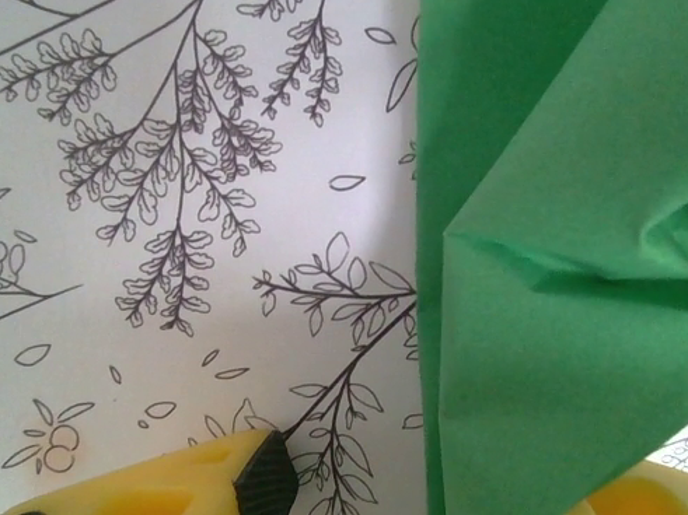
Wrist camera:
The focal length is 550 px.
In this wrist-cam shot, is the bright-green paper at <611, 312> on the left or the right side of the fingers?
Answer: right
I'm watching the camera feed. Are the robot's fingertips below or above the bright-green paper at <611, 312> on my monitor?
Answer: below
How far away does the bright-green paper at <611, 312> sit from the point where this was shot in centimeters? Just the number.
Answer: 6.4
